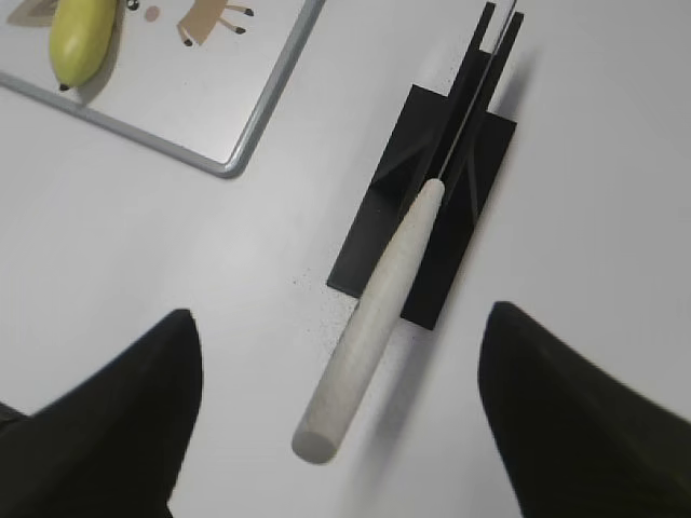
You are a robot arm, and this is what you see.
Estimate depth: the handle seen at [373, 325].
The camera is 8.3 inches from the handle seen at [373, 325].
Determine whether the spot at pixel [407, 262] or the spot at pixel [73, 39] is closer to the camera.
Closer: the spot at pixel [407, 262]
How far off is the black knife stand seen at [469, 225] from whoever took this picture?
I'd say 13.9 inches.
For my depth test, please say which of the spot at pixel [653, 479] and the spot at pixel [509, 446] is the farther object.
The farther one is the spot at pixel [509, 446].
